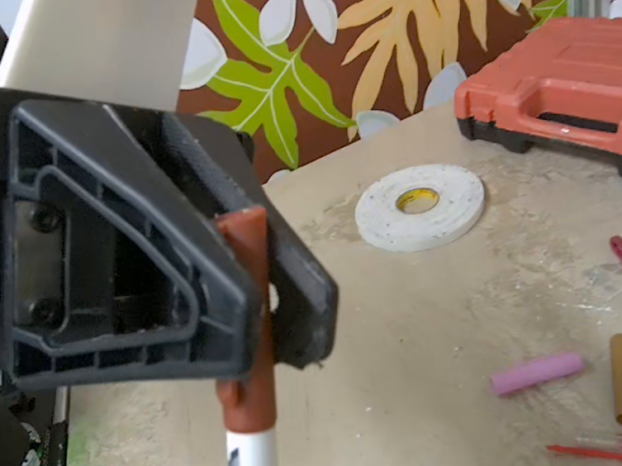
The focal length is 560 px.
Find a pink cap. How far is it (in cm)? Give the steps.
Location: (537, 375)
Endpoints: (491, 387), (583, 358)
Span in the image = sqrt((583 - 491)^2 + (387 - 358)^2) = 96 px
Physical span ≈ 6.0 cm
Depth = focal length * physical span / span in the image = 560 * 6.0 / 96 = 35.0 cm
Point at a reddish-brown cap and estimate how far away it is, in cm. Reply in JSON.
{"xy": [248, 412], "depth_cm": 10.5}
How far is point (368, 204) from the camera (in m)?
0.552
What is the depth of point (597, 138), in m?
0.475
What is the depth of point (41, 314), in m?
0.135
